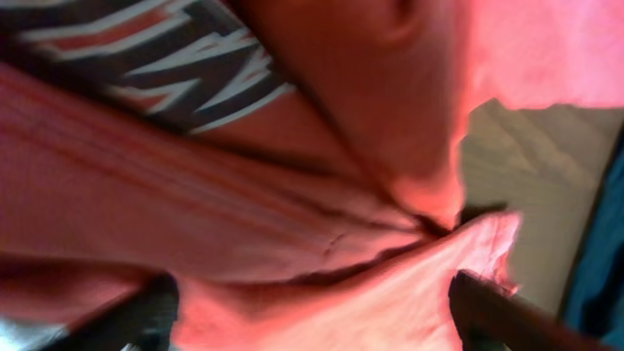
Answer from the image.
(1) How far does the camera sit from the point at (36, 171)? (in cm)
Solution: 7.6
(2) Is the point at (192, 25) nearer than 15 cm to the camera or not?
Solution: Yes
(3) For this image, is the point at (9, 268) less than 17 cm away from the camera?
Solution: Yes
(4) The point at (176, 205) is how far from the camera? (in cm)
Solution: 9.6
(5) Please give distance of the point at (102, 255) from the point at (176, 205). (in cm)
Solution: 2.5
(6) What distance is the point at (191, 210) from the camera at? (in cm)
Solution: 9.9
